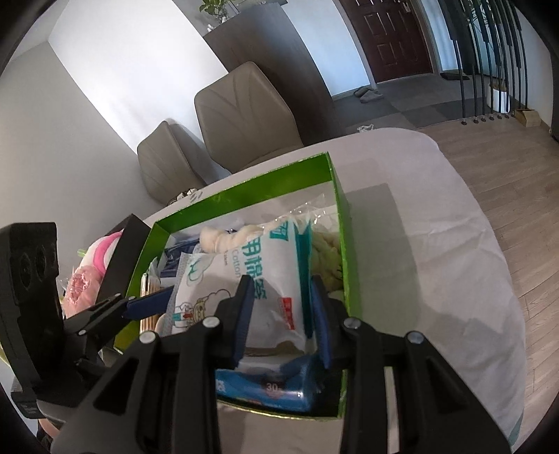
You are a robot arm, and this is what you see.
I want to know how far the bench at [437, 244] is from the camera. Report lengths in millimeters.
154 millimeters
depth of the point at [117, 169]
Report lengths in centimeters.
105.7 centimeters
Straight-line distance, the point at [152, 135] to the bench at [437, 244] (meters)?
1.405 meters
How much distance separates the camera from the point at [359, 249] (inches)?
7.6 inches
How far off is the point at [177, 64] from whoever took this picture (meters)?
0.772 meters
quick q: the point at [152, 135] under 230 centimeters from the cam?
Yes
